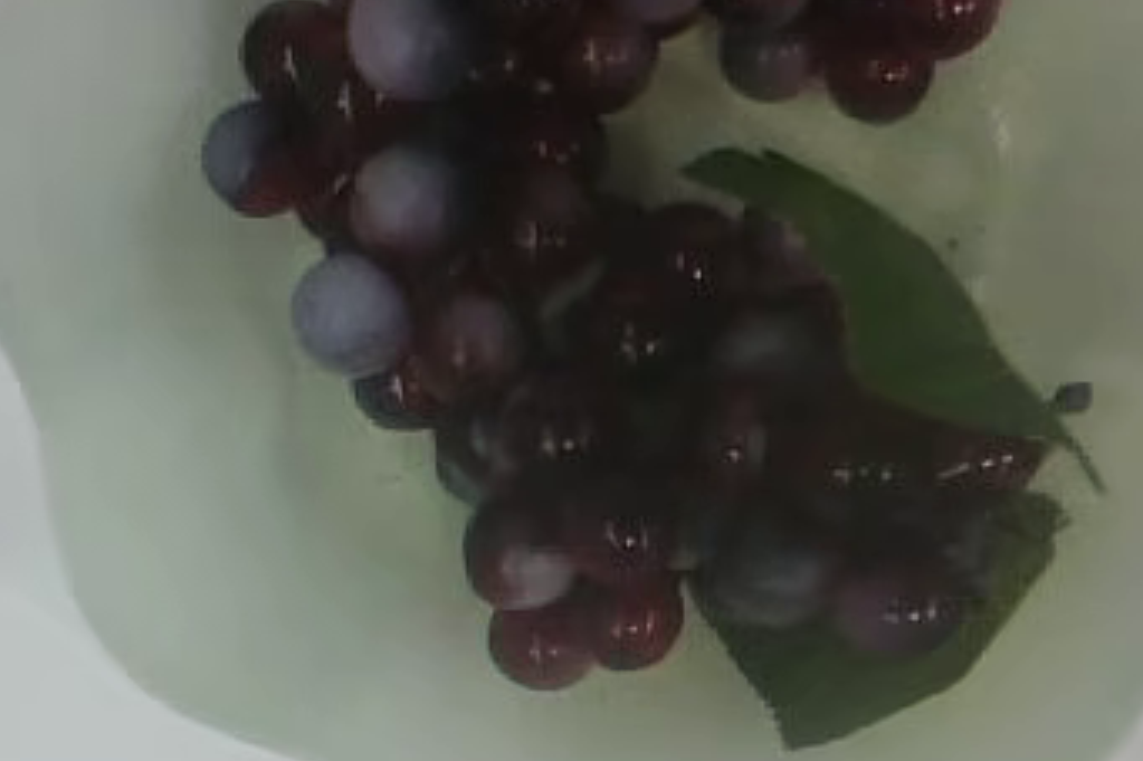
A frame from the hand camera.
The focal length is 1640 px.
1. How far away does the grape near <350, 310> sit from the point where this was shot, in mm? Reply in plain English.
Measured from the camera, the grape near <350, 310> is 241 mm away.
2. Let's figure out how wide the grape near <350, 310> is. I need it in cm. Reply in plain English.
Side to side, the width of the grape near <350, 310> is about 1.8 cm.
